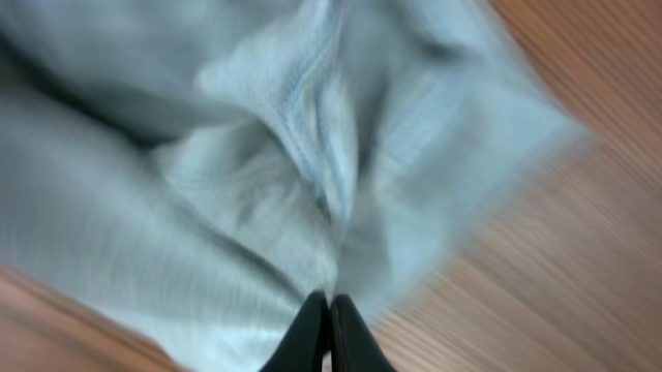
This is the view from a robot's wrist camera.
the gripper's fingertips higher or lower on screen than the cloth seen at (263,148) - lower
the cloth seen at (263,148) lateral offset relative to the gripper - 2.9 centimetres to the left
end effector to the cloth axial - 6.8 centimetres
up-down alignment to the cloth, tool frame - 2.5 centimetres up
